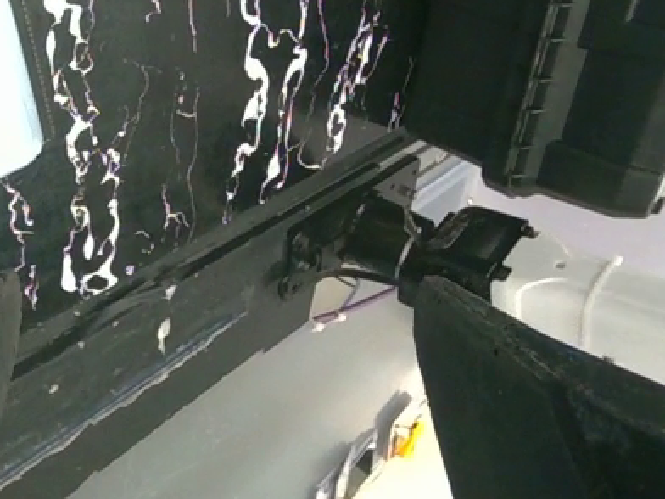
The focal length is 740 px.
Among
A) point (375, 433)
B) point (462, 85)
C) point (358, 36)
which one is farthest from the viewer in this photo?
point (375, 433)

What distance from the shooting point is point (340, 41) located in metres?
0.516

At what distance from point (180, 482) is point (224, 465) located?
2.58 inches

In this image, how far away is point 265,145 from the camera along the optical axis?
0.493 meters

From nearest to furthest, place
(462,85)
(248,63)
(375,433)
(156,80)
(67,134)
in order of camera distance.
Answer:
(67,134), (156,80), (248,63), (462,85), (375,433)

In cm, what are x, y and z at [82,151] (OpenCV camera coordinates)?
(-12.6, -4.9, 35.4)

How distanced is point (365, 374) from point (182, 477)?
315 mm

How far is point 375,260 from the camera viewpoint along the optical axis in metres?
0.621

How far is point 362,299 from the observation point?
75.9cm

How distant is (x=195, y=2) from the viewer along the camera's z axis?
0.377 m

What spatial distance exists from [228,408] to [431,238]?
0.217 metres

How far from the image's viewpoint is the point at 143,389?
493 mm

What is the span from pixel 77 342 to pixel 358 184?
29.7cm

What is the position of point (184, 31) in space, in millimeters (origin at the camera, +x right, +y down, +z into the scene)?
(-79, -116, 378)

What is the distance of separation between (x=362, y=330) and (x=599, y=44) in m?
0.386

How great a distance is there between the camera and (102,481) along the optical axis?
502 mm

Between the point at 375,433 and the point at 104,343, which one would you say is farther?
the point at 375,433

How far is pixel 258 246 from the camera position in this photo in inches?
21.50

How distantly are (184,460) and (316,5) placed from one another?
0.363 meters

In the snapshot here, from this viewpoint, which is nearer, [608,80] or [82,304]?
[82,304]

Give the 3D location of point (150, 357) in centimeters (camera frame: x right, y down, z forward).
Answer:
(-12.4, 7.3, 49.1)

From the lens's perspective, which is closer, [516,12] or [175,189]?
[175,189]

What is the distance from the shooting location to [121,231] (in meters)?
0.407
